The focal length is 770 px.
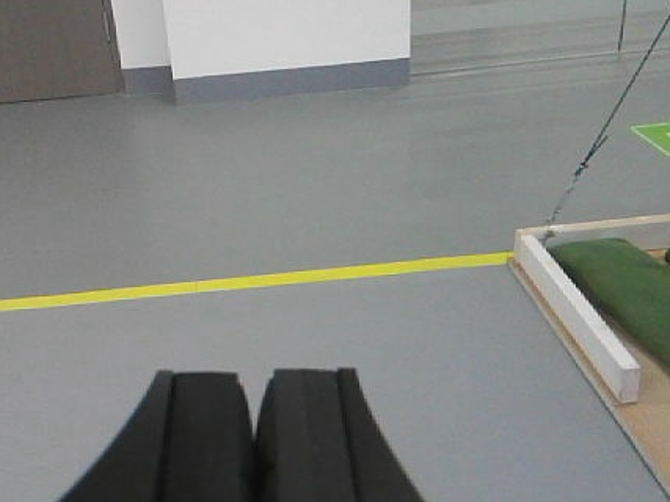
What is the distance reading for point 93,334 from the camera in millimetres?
1671

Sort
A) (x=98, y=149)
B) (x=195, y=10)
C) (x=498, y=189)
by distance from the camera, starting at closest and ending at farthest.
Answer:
(x=498, y=189)
(x=98, y=149)
(x=195, y=10)

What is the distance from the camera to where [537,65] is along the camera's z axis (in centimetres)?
320.3

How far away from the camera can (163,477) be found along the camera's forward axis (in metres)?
0.104

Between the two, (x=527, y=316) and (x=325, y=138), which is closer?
(x=527, y=316)

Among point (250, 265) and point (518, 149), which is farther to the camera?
point (518, 149)

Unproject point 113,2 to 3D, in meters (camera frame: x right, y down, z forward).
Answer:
(-0.891, -1.006, 3.042)

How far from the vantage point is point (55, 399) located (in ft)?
4.882

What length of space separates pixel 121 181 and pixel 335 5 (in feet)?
3.645

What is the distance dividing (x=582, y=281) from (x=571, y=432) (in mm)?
403

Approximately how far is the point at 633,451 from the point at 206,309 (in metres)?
0.893

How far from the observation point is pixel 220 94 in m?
3.038

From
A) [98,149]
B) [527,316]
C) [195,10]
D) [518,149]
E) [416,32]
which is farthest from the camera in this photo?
[416,32]

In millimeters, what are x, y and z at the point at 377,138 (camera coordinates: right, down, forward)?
(141, -378, 2621)

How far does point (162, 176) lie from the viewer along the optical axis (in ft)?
7.953

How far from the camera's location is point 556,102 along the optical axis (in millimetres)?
2838

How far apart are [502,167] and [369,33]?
939 mm

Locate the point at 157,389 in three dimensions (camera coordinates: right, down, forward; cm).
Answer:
(-3.1, 2.4, 13.3)

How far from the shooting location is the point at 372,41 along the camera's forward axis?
9.922ft

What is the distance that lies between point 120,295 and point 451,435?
2.821ft

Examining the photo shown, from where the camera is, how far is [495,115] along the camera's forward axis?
2.750m

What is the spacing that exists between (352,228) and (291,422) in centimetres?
195.6

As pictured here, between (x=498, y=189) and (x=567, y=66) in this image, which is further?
(x=567, y=66)
